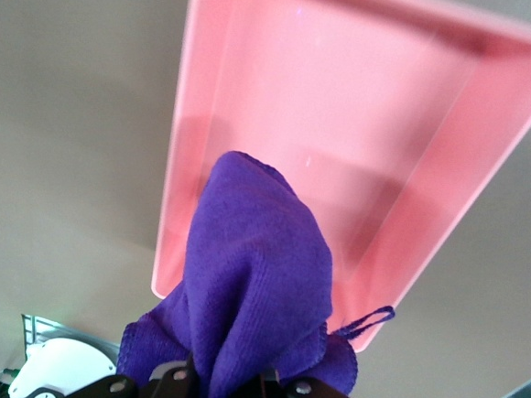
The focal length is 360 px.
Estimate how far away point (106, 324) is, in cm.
58.8
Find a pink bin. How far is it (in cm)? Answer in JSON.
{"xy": [387, 106], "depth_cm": 33.7}
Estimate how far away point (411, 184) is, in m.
0.370
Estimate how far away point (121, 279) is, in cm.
52.3
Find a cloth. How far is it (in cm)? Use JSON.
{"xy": [249, 307], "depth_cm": 11.2}
